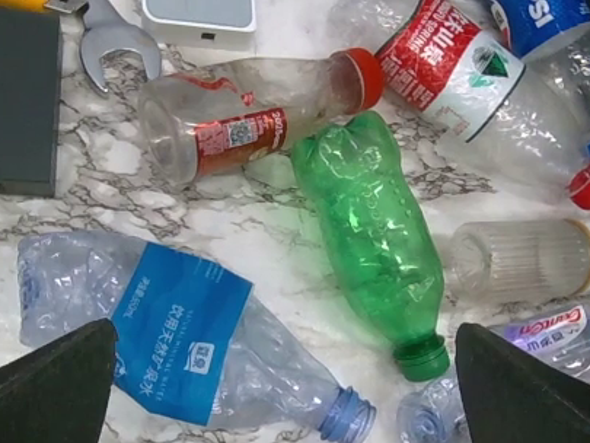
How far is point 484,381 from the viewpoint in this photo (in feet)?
0.400

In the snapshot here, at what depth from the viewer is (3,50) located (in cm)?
31.8

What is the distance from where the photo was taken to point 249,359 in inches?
11.31

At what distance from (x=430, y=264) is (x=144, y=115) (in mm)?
178

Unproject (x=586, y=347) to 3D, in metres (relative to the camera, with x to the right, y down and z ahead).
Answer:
(0.188, 0.081, 0.356)

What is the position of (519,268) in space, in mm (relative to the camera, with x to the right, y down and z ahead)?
(137, 29, 344)

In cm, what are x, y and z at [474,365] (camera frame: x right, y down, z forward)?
(4.2, 3.3, 13.0)

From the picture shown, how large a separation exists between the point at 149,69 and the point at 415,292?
0.686ft

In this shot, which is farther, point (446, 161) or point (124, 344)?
point (446, 161)

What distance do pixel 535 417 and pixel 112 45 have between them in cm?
33.2

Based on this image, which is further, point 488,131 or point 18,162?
point 488,131

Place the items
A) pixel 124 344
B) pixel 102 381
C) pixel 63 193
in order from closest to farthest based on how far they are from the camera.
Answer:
pixel 102 381, pixel 124 344, pixel 63 193

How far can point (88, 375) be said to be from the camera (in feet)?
0.424

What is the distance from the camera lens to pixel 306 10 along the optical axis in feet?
1.345

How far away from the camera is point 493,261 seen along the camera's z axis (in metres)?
0.340

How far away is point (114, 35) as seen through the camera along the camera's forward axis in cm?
35.8

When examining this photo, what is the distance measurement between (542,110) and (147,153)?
0.257 meters

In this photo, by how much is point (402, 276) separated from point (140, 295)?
0.459 ft

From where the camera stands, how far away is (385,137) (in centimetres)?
32.3

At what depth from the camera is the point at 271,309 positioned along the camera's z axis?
342 mm

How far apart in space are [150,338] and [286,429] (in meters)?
0.104

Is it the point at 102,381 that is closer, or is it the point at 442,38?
the point at 102,381

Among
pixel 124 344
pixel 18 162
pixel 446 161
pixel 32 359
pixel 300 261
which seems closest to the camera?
pixel 32 359
